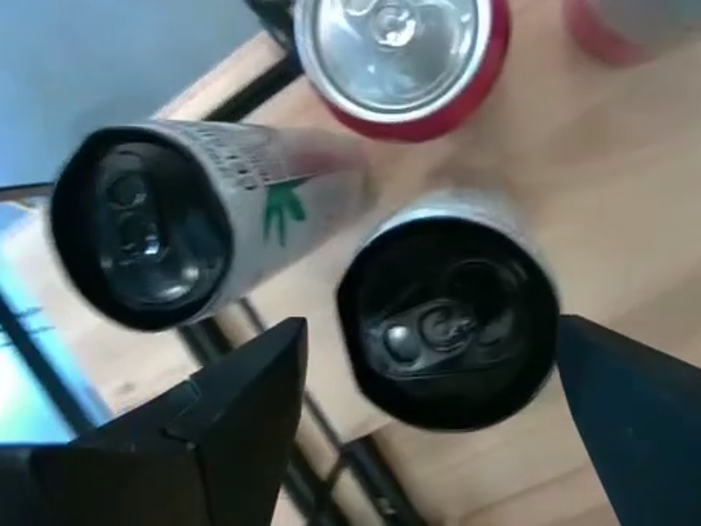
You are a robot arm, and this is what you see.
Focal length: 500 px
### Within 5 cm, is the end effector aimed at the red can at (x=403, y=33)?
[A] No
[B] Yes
A

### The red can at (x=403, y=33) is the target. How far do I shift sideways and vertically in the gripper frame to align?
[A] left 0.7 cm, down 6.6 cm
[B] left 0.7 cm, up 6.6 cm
B

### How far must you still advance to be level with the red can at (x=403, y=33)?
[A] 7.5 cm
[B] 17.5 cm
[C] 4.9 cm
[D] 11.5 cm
C

